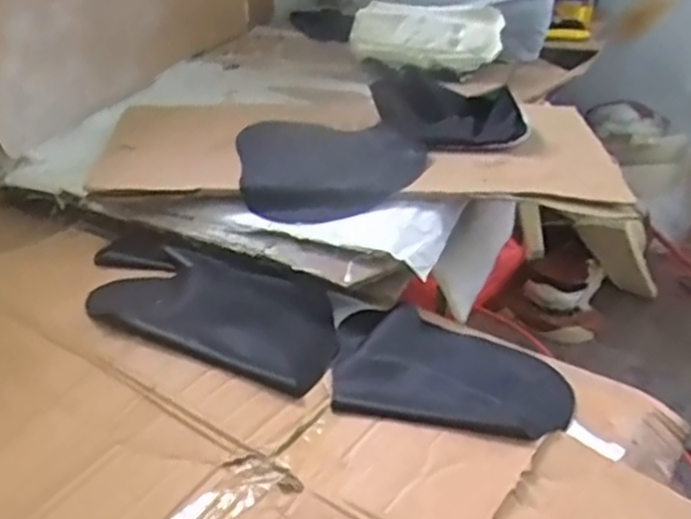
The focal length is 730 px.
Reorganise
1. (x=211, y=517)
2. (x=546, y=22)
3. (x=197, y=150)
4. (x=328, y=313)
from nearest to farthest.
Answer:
(x=211, y=517)
(x=328, y=313)
(x=197, y=150)
(x=546, y=22)

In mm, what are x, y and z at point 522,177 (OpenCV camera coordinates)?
(314, -145, 1300)

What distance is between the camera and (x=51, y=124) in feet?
4.400

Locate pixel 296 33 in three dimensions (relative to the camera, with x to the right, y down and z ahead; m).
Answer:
(-0.119, -0.545, 1.746)

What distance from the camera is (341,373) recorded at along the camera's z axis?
35.99 inches

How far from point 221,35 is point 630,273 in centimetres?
125.1

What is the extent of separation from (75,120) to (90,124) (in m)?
0.031

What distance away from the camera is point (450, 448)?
2.575 feet

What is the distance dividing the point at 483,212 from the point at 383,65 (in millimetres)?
505

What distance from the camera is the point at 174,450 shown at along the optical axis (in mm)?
792

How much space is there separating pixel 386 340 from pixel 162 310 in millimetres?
310

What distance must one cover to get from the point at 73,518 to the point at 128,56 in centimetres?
104.4

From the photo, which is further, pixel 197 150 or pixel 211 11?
pixel 211 11

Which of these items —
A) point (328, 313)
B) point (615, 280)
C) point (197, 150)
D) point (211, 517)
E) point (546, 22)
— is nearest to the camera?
point (211, 517)

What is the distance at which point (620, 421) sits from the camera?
2.933ft

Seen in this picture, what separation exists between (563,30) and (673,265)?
811 millimetres

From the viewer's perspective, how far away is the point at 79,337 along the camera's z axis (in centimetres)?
90.7

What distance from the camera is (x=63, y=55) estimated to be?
1.349 meters

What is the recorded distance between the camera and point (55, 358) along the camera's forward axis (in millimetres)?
871

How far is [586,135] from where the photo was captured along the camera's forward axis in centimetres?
128.6

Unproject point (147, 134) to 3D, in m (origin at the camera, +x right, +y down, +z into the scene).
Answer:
(-0.335, -0.211, 1.224)

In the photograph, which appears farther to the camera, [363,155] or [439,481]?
[363,155]

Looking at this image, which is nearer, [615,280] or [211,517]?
[211,517]
